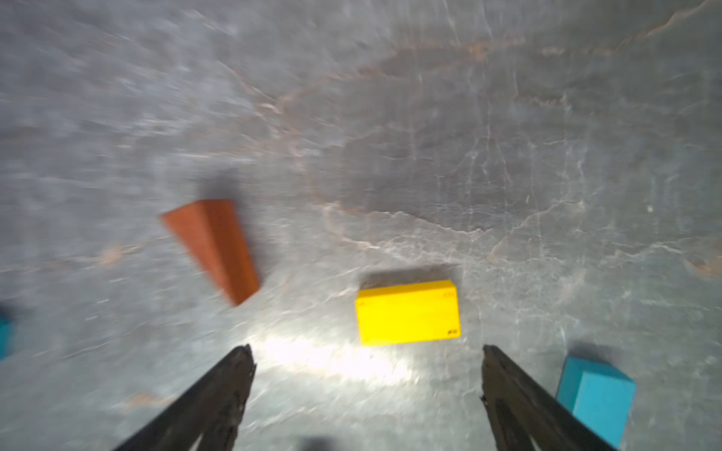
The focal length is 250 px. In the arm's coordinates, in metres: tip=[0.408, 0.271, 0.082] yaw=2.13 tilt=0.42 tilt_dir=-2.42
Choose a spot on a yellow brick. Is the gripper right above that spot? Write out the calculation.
Yellow brick: pixel (408, 311)
Spot straight below the gripper: (369, 307)
Offset right in the picture ≈ 0.023 m
Offset up in the picture ≈ -0.001 m
Picture right, in the arm's axes = (cos(yaw), sin(yaw)) = (cos(2.13), sin(2.13)) = (-0.531, 0.848)
Picture up, in the arm's axes = (-sin(yaw), cos(yaw)) = (-0.848, -0.531)
Move = offset right * picture right + offset up * picture up = 0.023 * (-0.531, 0.848) + (-0.001) * (-0.848, -0.531) = (-0.011, 0.020) m
Target = tip + move = (0.408, 0.271) + (-0.011, 0.020) = (0.397, 0.291) m
Length of the move = sqrt((-0.011)^2 + 0.020^2) = 0.023 m
Lined up (within 0.02 m)? 0.023 >= 0.02, so no
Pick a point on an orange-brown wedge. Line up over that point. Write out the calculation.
Orange-brown wedge: pixel (215, 246)
Spot straight below the gripper: (369, 307)
Offset right in the picture ≈ -0.086 m
Offset up in the picture ≈ 0.035 m
Picture right, in the arm's axes = (cos(yaw), sin(yaw)) = (cos(2.13), sin(2.13)) = (-0.531, 0.848)
Picture up, in the arm's axes = (-sin(yaw), cos(yaw)) = (-0.848, -0.531)
Move = offset right * picture right + offset up * picture up = -0.086 * (-0.531, 0.848) + 0.035 * (-0.848, -0.531) = (0.016, -0.092) m
Target = tip + move = (0.408, 0.271) + (0.016, -0.092) = (0.424, 0.179) m
Length of the move = sqrt(0.016^2 + (-0.092)^2) = 0.093 m
Lined up to begin with (within 0.02 m)? 0.093 >= 0.02, so no
